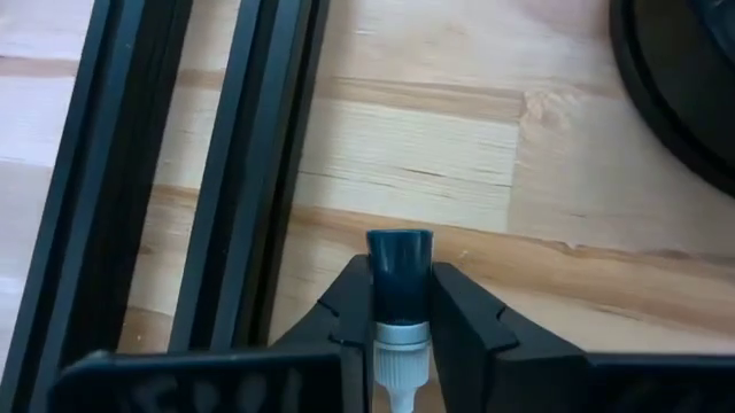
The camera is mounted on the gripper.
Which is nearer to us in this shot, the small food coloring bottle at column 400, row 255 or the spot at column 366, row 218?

small food coloring bottle at column 400, row 255

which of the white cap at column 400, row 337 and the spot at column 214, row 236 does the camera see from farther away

spot at column 214, row 236

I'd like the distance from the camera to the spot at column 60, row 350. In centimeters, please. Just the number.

11.6

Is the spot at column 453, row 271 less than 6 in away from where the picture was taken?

yep

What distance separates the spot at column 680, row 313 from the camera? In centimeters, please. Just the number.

9.5

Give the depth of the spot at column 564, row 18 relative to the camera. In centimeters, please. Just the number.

10.9

